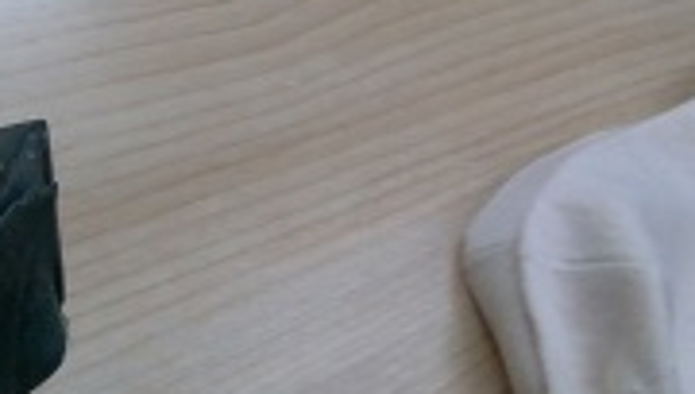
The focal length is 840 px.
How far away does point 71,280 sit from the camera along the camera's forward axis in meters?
0.150

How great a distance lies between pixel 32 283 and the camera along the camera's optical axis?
0.091 metres

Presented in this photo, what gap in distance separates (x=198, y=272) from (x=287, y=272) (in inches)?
0.68

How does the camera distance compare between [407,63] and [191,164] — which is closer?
[191,164]

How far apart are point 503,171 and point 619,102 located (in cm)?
5.1

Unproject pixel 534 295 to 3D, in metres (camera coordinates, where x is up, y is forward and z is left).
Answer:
(-0.019, 0.162, -0.035)

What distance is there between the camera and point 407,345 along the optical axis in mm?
162

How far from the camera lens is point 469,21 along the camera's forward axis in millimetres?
233

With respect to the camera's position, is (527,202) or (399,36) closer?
(527,202)

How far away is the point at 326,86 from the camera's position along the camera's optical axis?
0.201 meters

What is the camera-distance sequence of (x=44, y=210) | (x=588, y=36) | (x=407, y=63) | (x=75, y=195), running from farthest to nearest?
1. (x=588, y=36)
2. (x=407, y=63)
3. (x=75, y=195)
4. (x=44, y=210)

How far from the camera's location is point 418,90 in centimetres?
20.9

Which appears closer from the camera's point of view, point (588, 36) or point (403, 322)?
point (403, 322)

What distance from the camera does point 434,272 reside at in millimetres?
174

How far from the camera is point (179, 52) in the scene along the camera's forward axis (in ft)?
0.640

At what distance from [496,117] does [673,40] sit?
3.17 inches

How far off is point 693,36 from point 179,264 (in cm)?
18.1

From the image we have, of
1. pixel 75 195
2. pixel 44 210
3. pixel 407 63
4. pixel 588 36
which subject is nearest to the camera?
pixel 44 210

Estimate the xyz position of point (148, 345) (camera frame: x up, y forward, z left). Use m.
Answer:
(-0.026, 0.147, 0.035)

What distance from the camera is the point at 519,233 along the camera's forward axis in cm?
17.0

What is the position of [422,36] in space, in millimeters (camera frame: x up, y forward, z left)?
(43, 223, -20)

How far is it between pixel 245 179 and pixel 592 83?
10.7cm

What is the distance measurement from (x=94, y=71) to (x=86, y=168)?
0.028 m
